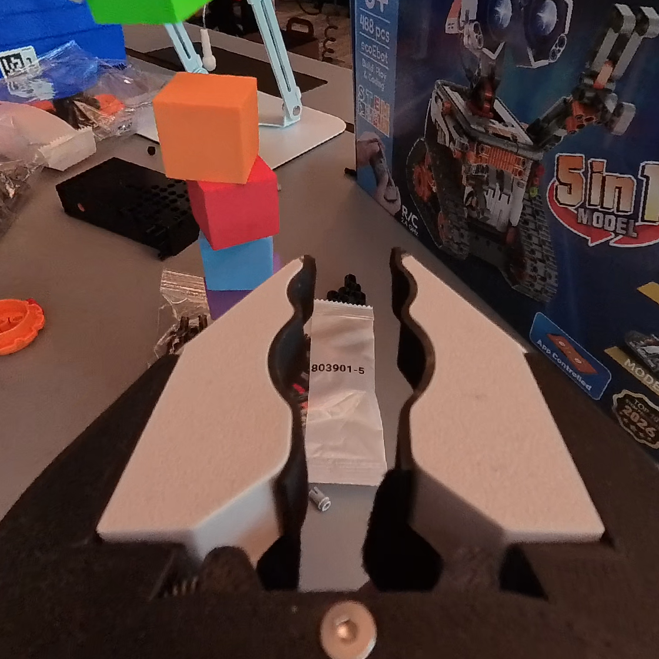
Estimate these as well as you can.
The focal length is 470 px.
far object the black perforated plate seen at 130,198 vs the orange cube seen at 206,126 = black perforated plate
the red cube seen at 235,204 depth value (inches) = 6.2
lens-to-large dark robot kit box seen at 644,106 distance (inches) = 6.6
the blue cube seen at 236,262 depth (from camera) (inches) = 7.1
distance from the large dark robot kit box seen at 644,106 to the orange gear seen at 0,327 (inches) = 12.9
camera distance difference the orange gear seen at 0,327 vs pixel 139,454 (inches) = 7.8
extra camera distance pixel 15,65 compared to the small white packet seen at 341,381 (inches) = 10.1
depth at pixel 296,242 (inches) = 14.0
